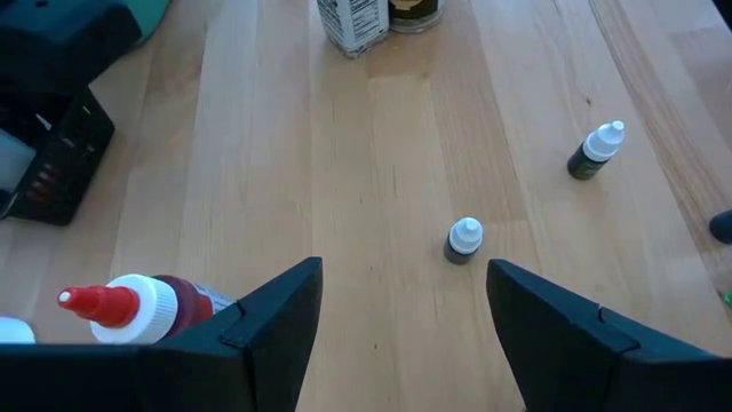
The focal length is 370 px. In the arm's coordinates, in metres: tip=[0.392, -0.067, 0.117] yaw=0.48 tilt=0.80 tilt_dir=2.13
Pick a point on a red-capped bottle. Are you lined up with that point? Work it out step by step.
Red-capped bottle: at (138, 309)
Spot straight below the gripper: (403, 331)
Error right in the image ≈ -0.100 m
Error up in the image ≈ -0.004 m
Image right, in the arm's axes = (cos(yaw), sin(yaw)) = (cos(0.48), sin(0.48)) = (0.887, 0.462)
Image up, in the arm's axes = (-sin(yaw), cos(yaw)) = (-0.462, 0.887)
Move = error right × image right + error up × image up = -0.100 × (0.887, 0.462) + (-0.004) × (-0.462, 0.887) = (-0.087, -0.050) m
Target = tip + move = (0.392, -0.067) + (-0.087, -0.050) = (0.305, -0.117) m
Distance to move = √((-0.087)² + (-0.050)²) = 0.100 m
Lined up (within 0.02 m)? 0.100 ≥ 0.02, so no
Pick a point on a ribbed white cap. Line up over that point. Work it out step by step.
Ribbed white cap: at (466, 232)
Spot straight below the gripper: (403, 331)
Error right in the image ≈ 0.036 m
Error up in the image ≈ 0.045 m
Image right, in the arm's axes = (cos(yaw), sin(yaw)) = (cos(0.48), sin(0.48)) = (0.887, 0.462)
Image up, in the arm's axes = (-sin(yaw), cos(yaw)) = (-0.462, 0.887)
Move = error right × image right + error up × image up = 0.036 × (0.887, 0.462) + 0.045 × (-0.462, 0.887) = (0.011, 0.057) m
Target = tip + move = (0.392, -0.067) + (0.011, 0.057) = (0.403, -0.010) m
Distance to move = √(0.011² + 0.057²) = 0.058 m
Lined up before moving (within 0.02 m)? 0.058 ≥ 0.02, so no
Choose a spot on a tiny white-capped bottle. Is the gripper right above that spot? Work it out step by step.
Tiny white-capped bottle: at (601, 144)
Spot straight below the gripper: (403, 331)
Error right in the image ≈ 0.119 m
Error up in the image ≈ 0.097 m
Image right, in the arm's axes = (cos(yaw), sin(yaw)) = (cos(0.48), sin(0.48)) = (0.887, 0.462)
Image up, in the arm's axes = (-sin(yaw), cos(yaw)) = (-0.462, 0.887)
Move = error right × image right + error up × image up = 0.119 × (0.887, 0.462) + 0.097 × (-0.462, 0.887) = (0.061, 0.141) m
Target = tip + move = (0.392, -0.067) + (0.061, 0.141) = (0.453, 0.074) m
Distance to move = √(0.061² + 0.141²) = 0.154 m
Lined up (within 0.02 m)? 0.154 ≥ 0.02, so no
